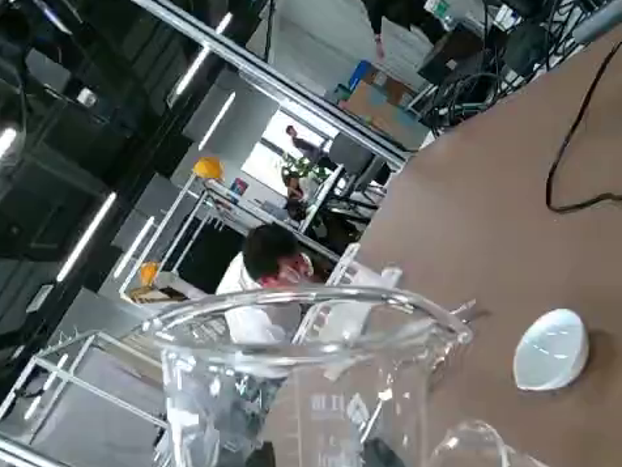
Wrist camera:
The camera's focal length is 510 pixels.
camera range to point (576, 281): 41.0cm.
depth reading for point (505, 314): 48.6cm.
point (281, 309) camera depth: 17.1cm.
point (550, 97) depth (from camera): 69.4cm.
